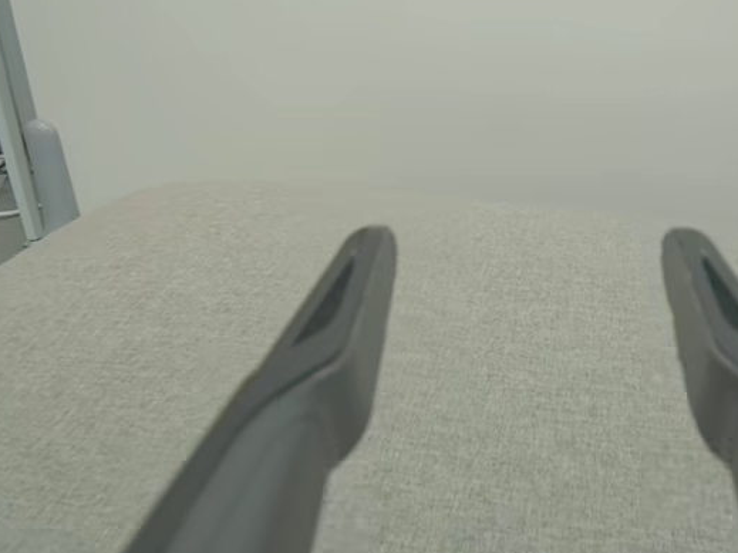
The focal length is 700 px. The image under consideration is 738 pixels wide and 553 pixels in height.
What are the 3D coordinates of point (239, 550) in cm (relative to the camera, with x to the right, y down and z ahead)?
(-1.1, 2.4, 6.8)

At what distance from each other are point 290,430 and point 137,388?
256 mm

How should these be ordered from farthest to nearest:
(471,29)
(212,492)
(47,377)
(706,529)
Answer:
(471,29) > (47,377) > (706,529) > (212,492)

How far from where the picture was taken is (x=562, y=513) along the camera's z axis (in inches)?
9.19

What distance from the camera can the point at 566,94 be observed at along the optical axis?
66.9 cm

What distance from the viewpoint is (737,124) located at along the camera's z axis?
0.616m

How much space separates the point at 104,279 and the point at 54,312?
0.029 meters

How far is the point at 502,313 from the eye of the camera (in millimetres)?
331

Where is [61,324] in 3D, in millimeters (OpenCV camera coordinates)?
(-138, 21, 368)

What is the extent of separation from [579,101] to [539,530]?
0.530 metres

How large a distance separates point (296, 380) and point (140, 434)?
9.04 inches

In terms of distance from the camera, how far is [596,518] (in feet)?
0.756

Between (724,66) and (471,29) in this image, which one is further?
(471,29)

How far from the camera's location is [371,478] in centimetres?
25.8

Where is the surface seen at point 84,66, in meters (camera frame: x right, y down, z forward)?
(-0.319, -0.243, 0.872)

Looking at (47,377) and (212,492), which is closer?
(212,492)

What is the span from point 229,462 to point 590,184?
0.690 metres

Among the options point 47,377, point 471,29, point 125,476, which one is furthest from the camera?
point 471,29

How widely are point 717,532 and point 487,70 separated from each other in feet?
1.823

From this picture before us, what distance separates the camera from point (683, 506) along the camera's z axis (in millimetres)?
227

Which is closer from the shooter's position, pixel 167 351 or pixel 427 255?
pixel 167 351

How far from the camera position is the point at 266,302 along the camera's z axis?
14.20 inches

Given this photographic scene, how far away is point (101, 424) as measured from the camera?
0.303 meters
